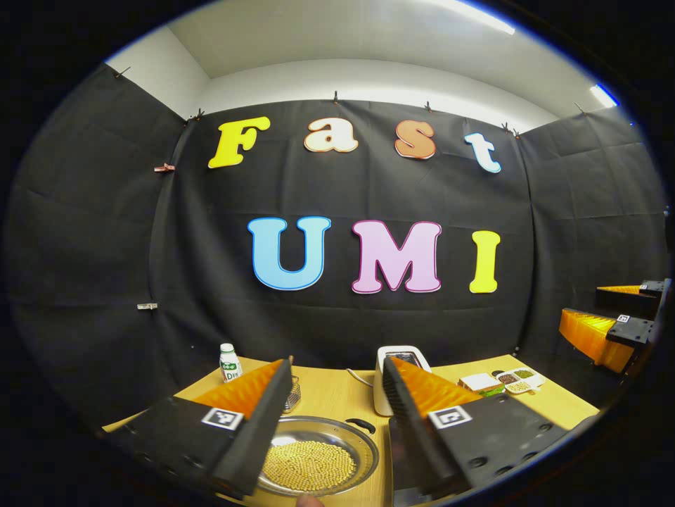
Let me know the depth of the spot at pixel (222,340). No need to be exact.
811 millimeters

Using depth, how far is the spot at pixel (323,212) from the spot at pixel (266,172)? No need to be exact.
334 millimeters

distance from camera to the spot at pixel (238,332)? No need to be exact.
818 millimeters

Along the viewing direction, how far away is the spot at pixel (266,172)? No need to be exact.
894 millimeters

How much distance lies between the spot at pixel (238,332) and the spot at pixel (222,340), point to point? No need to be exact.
98 millimeters

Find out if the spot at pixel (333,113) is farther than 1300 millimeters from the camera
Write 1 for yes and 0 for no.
0

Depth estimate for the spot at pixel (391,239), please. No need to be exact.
865 millimeters

